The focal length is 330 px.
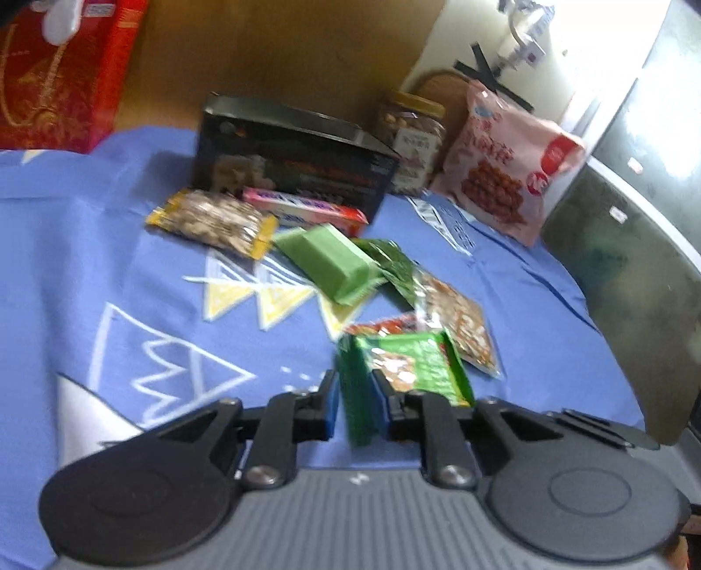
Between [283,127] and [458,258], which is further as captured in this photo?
[458,258]

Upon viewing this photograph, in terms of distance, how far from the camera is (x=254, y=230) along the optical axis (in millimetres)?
239

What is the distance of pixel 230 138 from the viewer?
0.766ft

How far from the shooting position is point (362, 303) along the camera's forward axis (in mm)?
253

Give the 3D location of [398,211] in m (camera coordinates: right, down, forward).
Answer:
(0.054, -0.120, 0.424)

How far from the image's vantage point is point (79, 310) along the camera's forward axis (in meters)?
0.136

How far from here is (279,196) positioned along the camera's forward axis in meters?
0.278

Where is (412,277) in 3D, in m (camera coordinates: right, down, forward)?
(0.048, -0.020, 0.288)

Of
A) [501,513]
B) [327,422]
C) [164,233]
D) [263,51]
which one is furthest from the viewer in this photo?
[263,51]

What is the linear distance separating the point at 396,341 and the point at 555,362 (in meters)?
0.239

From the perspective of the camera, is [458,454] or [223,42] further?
[223,42]

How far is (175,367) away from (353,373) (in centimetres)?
10.2

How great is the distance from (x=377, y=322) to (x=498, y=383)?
0.115m

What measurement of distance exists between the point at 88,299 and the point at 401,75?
507mm

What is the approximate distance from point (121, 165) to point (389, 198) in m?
0.348

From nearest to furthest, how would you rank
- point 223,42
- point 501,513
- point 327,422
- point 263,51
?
point 501,513 < point 327,422 < point 223,42 < point 263,51

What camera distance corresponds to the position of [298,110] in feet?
1.135

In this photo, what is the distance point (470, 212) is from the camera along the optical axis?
534 mm

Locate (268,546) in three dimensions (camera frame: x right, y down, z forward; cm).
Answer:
(-1.4, 3.9, 3.9)

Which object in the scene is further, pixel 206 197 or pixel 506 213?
pixel 506 213

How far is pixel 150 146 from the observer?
0.294 meters

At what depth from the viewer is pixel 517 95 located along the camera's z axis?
506 mm

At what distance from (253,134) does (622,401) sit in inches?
22.10
